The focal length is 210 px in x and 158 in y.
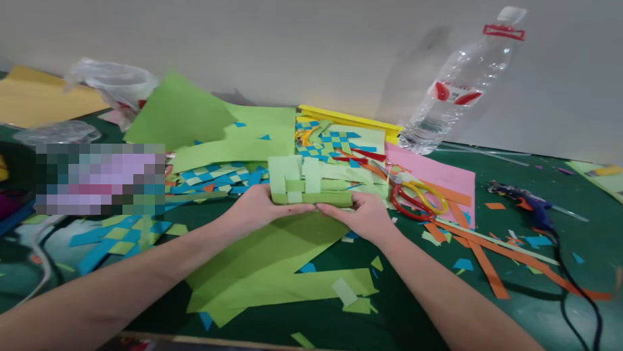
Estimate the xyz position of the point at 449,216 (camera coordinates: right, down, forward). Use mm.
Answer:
(251, 97, 355)

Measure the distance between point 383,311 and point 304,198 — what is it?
0.202 meters

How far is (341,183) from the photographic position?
0.293m

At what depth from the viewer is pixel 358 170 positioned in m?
0.426

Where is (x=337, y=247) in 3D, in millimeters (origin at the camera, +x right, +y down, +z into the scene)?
(38, 138, 299)

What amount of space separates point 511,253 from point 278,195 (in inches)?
15.40

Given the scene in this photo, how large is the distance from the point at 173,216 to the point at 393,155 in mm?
445

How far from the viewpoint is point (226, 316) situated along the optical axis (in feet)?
0.757

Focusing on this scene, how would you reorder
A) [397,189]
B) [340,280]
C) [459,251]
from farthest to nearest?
[397,189]
[459,251]
[340,280]

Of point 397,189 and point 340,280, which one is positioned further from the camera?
point 397,189

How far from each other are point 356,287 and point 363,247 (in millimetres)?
68

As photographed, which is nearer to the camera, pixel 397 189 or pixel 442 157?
pixel 397 189

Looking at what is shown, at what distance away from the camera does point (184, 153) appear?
1.424 ft

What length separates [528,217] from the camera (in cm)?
36.8

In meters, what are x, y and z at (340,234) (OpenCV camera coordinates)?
(0.045, 0.120, 0.316)

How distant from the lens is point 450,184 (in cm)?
42.0

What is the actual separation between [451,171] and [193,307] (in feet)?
1.774

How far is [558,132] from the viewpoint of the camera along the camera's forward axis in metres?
0.534

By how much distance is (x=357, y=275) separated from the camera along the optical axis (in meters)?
0.268

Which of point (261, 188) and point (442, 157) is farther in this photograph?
point (442, 157)

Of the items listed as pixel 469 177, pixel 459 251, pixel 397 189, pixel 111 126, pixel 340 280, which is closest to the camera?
pixel 340 280

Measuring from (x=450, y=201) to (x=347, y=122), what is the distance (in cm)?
33.0

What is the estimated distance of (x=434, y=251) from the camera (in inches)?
11.95
